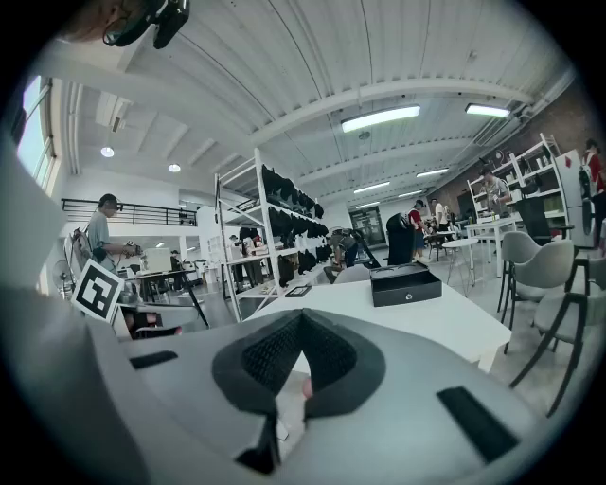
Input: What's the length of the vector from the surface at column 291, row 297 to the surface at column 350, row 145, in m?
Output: 3.047 m
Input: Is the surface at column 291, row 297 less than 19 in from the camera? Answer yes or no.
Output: no
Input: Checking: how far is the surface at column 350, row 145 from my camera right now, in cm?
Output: 251.3 cm
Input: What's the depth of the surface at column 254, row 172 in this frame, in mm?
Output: 1293 mm
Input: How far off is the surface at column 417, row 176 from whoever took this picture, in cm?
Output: 345.8 cm
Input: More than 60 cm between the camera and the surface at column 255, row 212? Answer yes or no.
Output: yes
